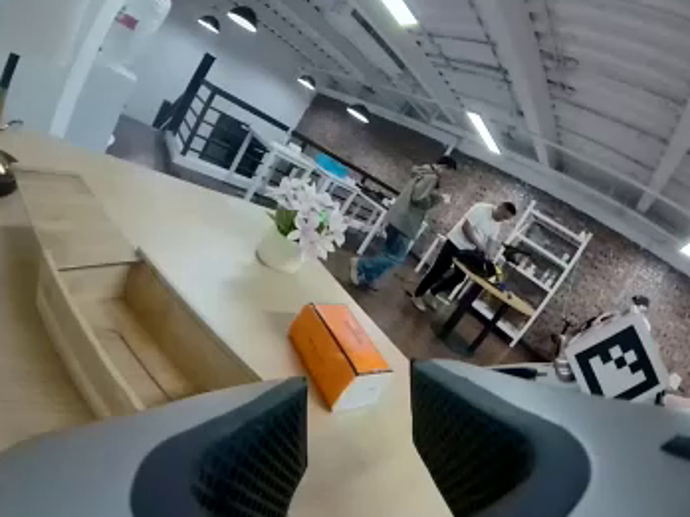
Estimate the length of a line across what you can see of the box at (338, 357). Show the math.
True size ≈ 17.4 cm
Endpoints: (303, 307), (370, 403)
Apparent size = √((370 - 303)² + (403 - 307)²) = 117 px
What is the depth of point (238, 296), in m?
0.484
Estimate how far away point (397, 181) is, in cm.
490.3
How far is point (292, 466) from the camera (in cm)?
9.2
